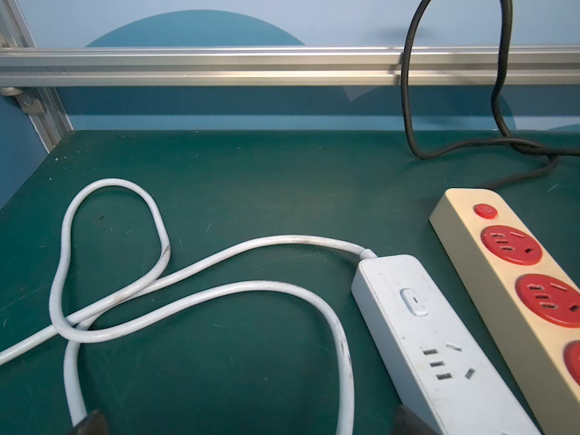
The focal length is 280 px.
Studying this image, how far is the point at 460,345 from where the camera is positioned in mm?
161

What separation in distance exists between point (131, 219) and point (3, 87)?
0.238 meters

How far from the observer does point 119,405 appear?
13.8 cm

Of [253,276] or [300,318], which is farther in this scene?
[253,276]

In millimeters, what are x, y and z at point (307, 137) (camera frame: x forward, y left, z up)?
(382, -19, 92)

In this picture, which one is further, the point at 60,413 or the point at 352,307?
the point at 352,307

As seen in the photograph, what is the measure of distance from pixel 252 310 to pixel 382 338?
8.4cm

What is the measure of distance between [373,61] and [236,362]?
1.057ft

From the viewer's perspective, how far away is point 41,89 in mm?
330

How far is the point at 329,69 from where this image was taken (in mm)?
346

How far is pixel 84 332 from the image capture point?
156 millimetres

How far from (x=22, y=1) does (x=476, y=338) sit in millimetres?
538

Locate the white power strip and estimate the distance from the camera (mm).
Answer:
(431,354), 155 mm

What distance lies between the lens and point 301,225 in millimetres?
261

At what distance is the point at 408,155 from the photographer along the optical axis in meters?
0.362

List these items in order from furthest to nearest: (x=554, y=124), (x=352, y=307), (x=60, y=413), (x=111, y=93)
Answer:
(x=554, y=124) → (x=111, y=93) → (x=352, y=307) → (x=60, y=413)

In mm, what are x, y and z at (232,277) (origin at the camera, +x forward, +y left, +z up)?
(211, 45, -44)

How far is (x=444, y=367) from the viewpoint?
15.1cm
